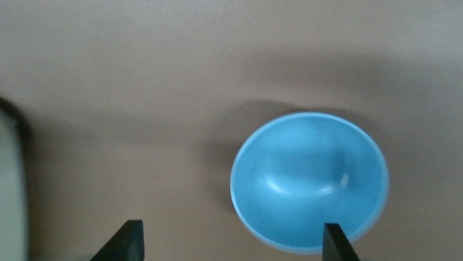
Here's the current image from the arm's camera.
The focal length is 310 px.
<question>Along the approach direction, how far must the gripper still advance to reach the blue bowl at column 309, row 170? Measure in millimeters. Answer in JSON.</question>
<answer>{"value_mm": 146}</answer>
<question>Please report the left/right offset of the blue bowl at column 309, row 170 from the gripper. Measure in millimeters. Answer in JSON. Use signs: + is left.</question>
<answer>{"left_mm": -67}</answer>
